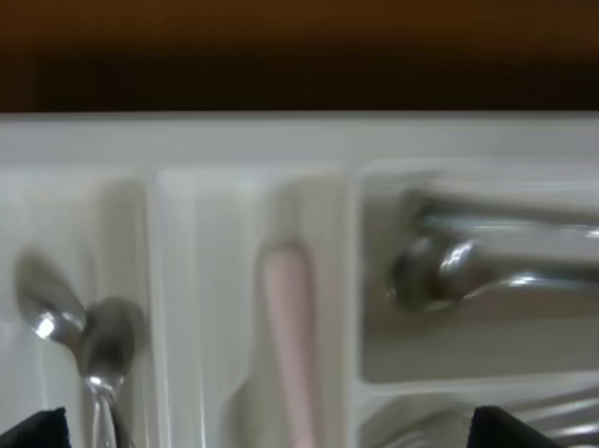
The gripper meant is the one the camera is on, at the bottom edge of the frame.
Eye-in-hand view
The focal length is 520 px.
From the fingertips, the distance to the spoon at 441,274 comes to 183 millimeters.
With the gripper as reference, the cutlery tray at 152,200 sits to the left.
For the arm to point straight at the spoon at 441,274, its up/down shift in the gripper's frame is 50 millimeters down.
